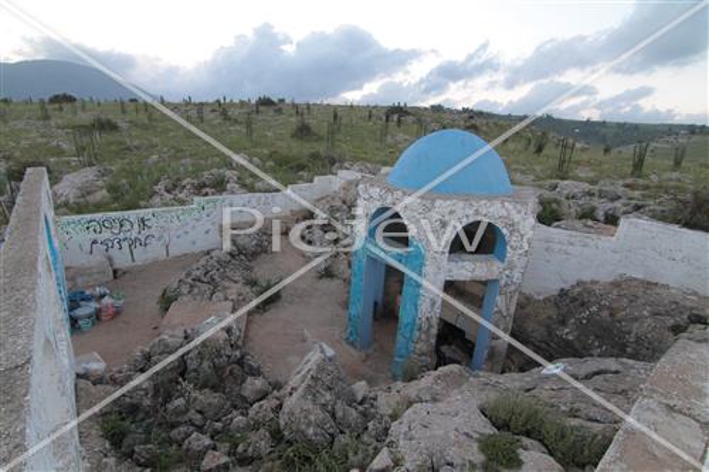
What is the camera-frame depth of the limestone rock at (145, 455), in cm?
483.6
